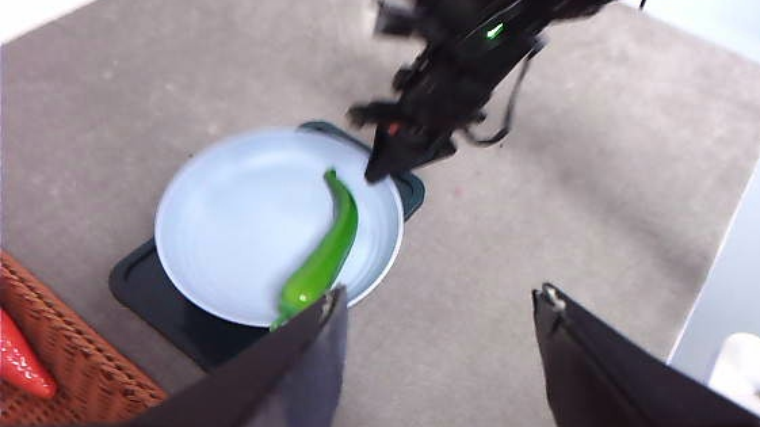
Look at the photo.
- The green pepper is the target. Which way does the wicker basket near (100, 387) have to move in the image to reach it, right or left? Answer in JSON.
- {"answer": "right"}
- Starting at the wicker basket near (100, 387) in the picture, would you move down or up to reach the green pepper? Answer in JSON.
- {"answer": "up"}
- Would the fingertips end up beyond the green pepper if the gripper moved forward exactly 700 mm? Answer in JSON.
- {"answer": true}
